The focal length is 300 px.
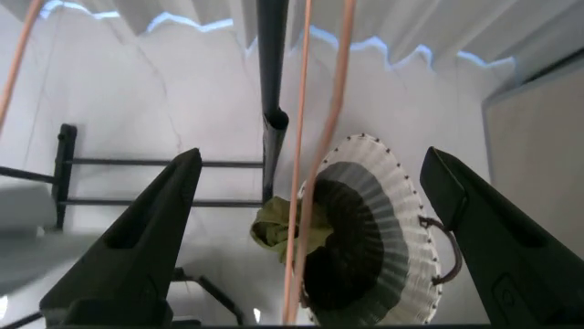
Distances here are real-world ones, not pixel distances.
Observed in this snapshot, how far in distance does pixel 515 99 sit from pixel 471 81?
0.624ft

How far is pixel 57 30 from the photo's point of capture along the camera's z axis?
3.635 feet

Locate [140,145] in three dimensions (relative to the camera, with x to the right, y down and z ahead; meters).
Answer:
(-0.546, -0.069, 1.073)

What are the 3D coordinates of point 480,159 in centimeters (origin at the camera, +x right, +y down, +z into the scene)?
(76.7, -2.0, 117.3)

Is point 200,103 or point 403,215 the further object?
point 200,103

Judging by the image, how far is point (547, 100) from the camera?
3.179 ft

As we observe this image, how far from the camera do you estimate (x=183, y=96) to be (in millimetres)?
1112

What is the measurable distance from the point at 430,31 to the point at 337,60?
0.342 meters

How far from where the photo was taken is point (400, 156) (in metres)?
1.145

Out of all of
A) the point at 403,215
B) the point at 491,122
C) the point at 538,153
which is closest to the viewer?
the point at 403,215

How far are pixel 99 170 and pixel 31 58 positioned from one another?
1.648ft

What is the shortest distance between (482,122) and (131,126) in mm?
1380

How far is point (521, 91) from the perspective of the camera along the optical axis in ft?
3.489

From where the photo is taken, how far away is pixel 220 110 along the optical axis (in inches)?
43.93

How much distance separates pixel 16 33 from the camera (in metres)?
1.095

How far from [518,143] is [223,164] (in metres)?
1.076

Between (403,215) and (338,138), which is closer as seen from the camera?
(403,215)

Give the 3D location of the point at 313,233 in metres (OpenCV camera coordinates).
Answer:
(0.045, 0.129, 0.552)

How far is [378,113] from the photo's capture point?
1.164 m

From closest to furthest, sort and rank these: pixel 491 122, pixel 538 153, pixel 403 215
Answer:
pixel 403 215
pixel 538 153
pixel 491 122

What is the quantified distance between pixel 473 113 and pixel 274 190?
0.876 m

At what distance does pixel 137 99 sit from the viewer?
3.596 feet

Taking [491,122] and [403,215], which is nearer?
[403,215]
